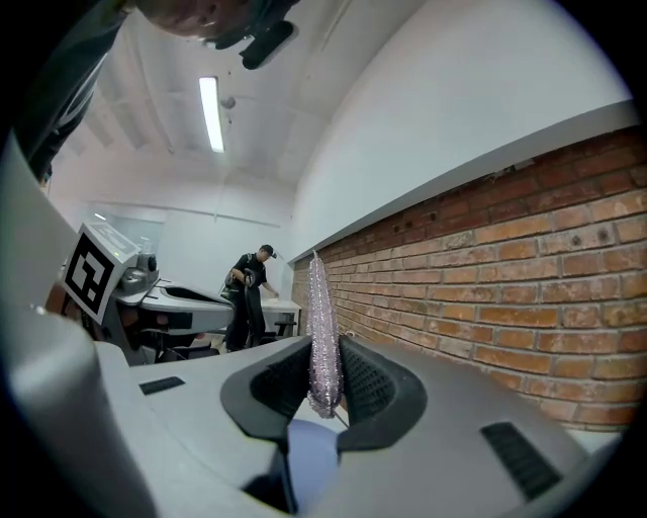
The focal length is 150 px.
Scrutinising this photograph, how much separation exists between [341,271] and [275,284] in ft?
6.39

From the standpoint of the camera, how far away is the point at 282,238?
2886mm

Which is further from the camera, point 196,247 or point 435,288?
point 196,247

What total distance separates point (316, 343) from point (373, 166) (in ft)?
2.80

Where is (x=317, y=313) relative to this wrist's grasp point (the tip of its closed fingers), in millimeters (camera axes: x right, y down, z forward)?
(0, -14, 4)

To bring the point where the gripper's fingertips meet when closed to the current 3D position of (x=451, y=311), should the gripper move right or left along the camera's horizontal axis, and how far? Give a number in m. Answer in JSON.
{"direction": "right", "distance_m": 0.427}

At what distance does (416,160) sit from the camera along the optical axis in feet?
1.51

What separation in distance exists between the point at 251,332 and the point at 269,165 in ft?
9.34

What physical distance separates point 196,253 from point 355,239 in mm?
2768

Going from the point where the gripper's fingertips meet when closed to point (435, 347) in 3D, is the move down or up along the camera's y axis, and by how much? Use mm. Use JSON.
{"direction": "down", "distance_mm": 257}

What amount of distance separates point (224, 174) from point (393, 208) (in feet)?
11.01

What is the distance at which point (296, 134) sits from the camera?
1.86 metres

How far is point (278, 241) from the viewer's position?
2848 mm

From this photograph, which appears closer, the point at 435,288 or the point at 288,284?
the point at 435,288

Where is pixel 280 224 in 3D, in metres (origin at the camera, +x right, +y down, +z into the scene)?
(-0.917, -0.727, 2.892)

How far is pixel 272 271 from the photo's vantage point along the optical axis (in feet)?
9.04

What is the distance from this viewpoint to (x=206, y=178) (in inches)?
92.16

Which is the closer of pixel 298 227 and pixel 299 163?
pixel 298 227

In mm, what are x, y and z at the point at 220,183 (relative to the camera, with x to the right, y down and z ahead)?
(-2084, -1520, 2460)

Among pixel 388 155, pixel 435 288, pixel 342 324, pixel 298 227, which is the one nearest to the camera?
pixel 435 288

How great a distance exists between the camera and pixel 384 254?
77.1 centimetres

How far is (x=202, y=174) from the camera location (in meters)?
2.30

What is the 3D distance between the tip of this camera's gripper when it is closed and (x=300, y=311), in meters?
2.04

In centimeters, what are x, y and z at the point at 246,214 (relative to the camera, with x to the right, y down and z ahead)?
(-153.5, -87.4, 263.9)

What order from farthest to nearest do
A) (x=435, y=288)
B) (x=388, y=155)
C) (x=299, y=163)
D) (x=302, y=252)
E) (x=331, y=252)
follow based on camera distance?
(x=299, y=163) → (x=302, y=252) → (x=331, y=252) → (x=388, y=155) → (x=435, y=288)

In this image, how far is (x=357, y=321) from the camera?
2.892ft

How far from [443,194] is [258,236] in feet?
9.27
